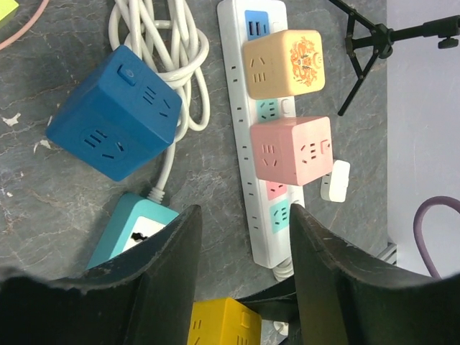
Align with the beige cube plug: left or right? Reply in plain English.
Relative to the gripper, the beige cube plug is on the right.

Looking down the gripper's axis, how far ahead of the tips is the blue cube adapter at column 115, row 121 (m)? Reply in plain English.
Along where the gripper points, the separation between its tips and the blue cube adapter at column 115, row 121 is 0.066 m.

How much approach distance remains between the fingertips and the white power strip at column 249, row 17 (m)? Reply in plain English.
The remaining forward travel before the fingers are even with the white power strip at column 249, row 17 is 0.235 m.

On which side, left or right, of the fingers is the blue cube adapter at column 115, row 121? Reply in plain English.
From the hand's current position, the blue cube adapter at column 115, row 121 is to the left.

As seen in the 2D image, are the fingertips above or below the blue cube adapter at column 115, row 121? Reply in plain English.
The fingertips appear below the blue cube adapter at column 115, row 121 in the 2D image.

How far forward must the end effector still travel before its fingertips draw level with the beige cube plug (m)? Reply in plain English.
The gripper's remaining advance to be level with the beige cube plug is 0.170 m.

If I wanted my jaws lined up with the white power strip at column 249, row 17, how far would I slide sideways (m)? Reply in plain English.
The lateral offset of the white power strip at column 249, row 17 from the gripper fingertips is 0.004 m right.

